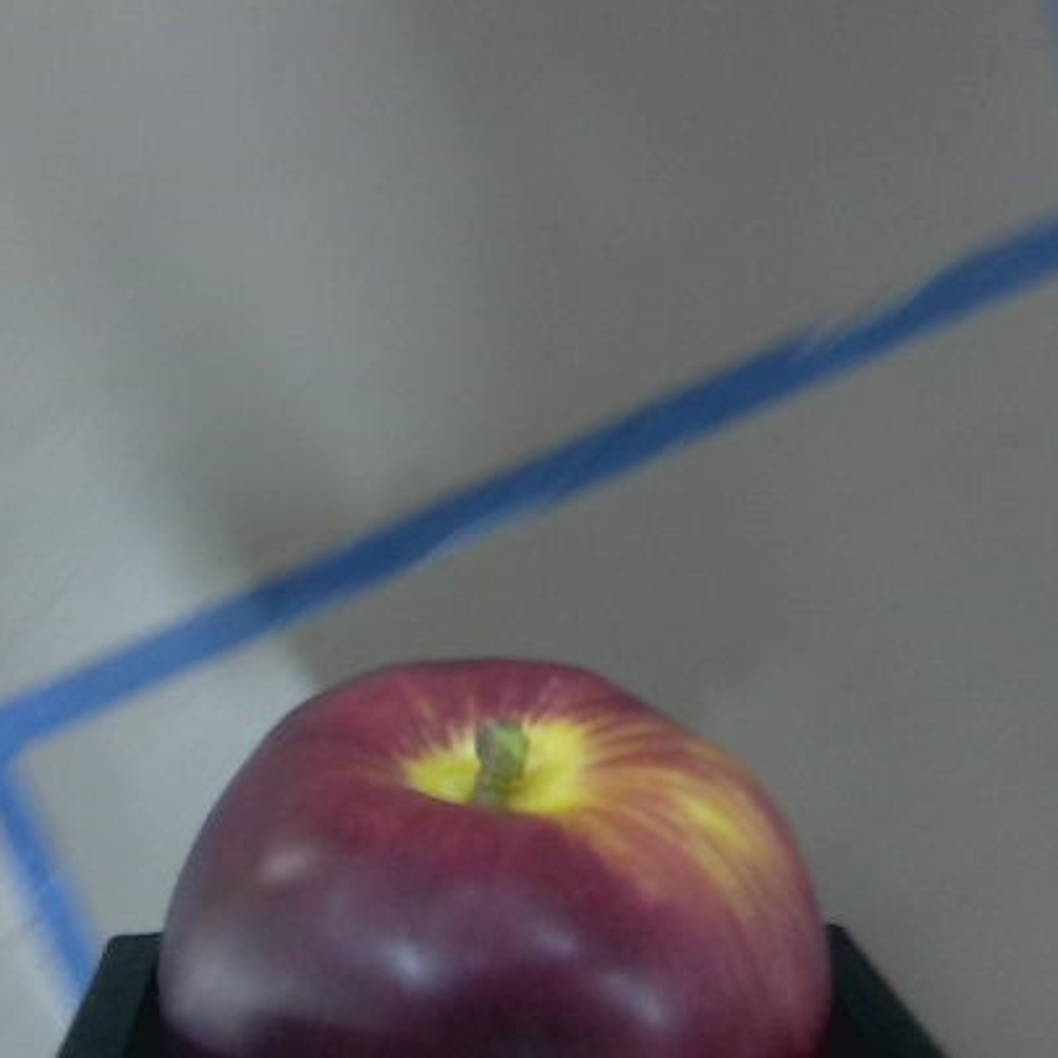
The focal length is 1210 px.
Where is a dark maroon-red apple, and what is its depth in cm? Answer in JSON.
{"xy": [498, 930], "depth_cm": 14.3}
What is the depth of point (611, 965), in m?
0.141
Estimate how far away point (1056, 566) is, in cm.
23.3
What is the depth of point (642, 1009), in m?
0.138
